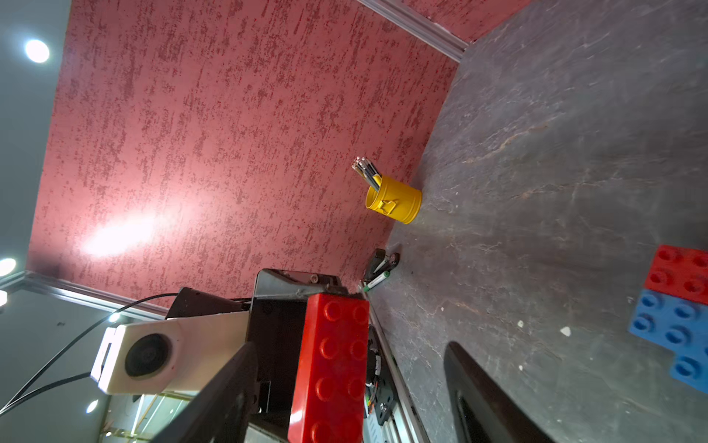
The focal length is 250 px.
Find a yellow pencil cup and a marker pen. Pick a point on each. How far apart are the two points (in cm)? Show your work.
Yellow pencil cup: at (395, 199), depth: about 60.3 cm
Marker pen: at (377, 280), depth: about 68.8 cm
Difference in the image plane: about 20.4 cm
Depth difference = 68.8 - 60.3 = 8.5 cm
Straight-line distance = sqrt(difference in the image plane^2 + depth difference^2) = sqrt(20.4^2 + 8.5^2) = 22.1 cm
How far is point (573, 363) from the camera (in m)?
0.234
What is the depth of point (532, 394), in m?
0.257
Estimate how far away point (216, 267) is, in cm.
77.6
